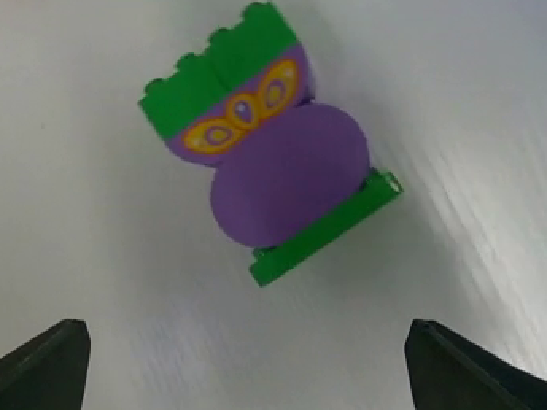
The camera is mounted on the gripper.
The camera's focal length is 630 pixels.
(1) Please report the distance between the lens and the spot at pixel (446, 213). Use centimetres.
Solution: 25.1cm
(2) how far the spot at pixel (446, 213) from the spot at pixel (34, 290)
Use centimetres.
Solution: 18.3cm
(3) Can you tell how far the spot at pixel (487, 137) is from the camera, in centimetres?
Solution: 24.9cm
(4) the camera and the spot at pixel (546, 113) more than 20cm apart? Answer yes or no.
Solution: yes
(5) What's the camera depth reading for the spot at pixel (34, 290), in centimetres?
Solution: 27.9cm
